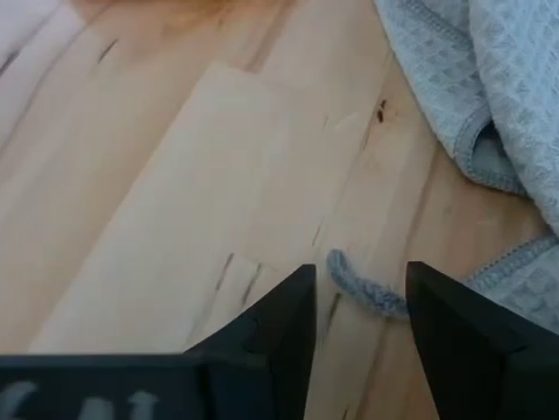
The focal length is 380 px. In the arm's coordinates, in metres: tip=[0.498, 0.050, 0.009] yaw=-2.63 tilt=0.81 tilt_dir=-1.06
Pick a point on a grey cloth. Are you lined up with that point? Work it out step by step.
Grey cloth: pixel (550, 79)
Spot straight below the gripper: (358, 286)
Offset right in the image: about 0.070 m
Offset up in the image: about 0.070 m
Image right, in the arm's axes = (cos(yaw), sin(yaw)) = (cos(-2.63), sin(-2.63)) = (-0.872, -0.490)
Image up, in the arm's axes = (-sin(yaw), cos(yaw)) = (0.490, -0.872)
Move = offset right * image right + offset up * image up = 0.070 * (-0.872, -0.490) + 0.070 * (0.490, -0.872) = (-0.027, -0.095) m
Goal = tip + move = (0.498, 0.050) + (-0.027, -0.095) = (0.471, -0.045) m
Distance to move = sqrt((-0.027)^2 + (-0.095)^2) = 0.099 m
Lined up (within 0.02 m)? 0.099 >= 0.02, so no
